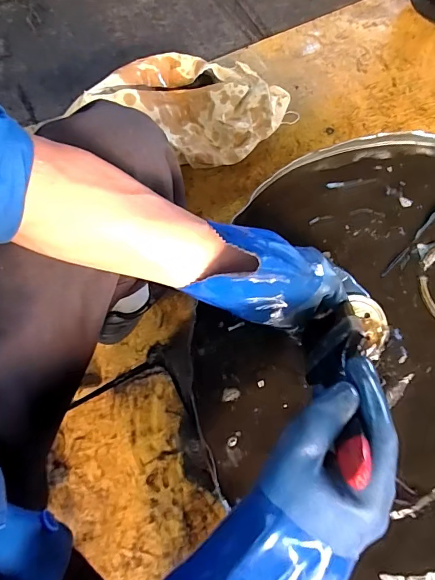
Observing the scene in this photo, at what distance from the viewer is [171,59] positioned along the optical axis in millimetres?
971

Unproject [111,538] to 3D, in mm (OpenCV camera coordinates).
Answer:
(-178, 413, 810)

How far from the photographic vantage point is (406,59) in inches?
43.95

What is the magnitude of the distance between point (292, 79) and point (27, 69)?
0.76 metres

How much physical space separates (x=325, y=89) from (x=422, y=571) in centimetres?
107.8

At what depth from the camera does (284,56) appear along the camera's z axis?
1.12 metres

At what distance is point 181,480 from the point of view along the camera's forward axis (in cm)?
81.5

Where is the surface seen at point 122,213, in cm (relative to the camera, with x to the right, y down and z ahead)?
(-8.2, -6.8, 35.6)

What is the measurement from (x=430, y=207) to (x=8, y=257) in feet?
1.65

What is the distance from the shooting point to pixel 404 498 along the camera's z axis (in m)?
0.43

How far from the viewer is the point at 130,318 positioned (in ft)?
2.66

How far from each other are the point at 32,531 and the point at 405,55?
136.7 centimetres

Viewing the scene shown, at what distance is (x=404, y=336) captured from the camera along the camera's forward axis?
0.48 metres

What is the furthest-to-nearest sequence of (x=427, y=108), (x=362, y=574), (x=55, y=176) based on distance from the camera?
1. (x=427, y=108)
2. (x=362, y=574)
3. (x=55, y=176)

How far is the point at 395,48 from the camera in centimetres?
113.1

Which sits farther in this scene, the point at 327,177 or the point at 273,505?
the point at 327,177

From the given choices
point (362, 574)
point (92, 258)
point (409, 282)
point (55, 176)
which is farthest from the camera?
point (409, 282)

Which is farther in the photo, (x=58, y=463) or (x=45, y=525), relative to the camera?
(x=58, y=463)

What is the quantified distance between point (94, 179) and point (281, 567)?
0.31 m

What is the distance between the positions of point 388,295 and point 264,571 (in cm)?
32.0

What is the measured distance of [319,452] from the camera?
300mm

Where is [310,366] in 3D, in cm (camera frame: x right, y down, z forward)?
(9.1, 7.1, 41.1)

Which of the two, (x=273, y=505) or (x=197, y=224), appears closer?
(x=273, y=505)
